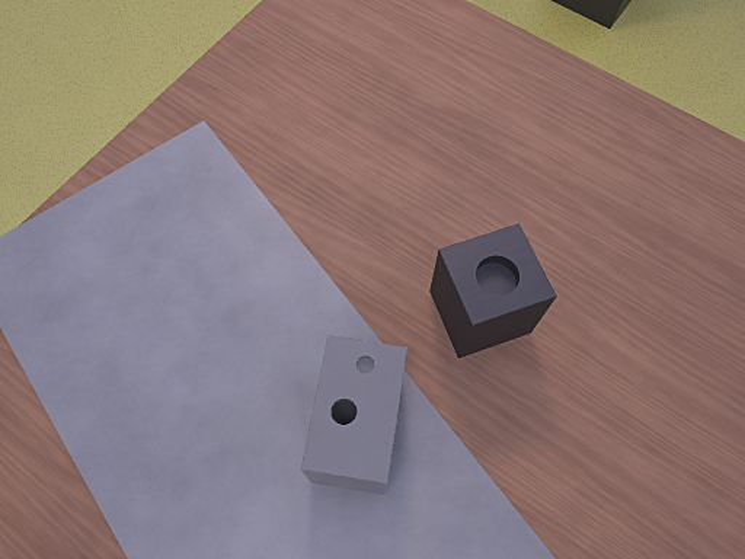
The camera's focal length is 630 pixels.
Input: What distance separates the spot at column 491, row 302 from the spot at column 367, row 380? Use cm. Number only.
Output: 10.0
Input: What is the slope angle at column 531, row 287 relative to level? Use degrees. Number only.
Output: 0
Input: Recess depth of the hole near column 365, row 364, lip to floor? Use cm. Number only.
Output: 0.4
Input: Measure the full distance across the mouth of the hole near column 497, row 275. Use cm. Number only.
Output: 3.0
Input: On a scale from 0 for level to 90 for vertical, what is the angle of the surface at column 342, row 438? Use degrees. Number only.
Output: 0
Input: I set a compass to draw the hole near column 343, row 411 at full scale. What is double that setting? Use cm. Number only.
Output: 1.7
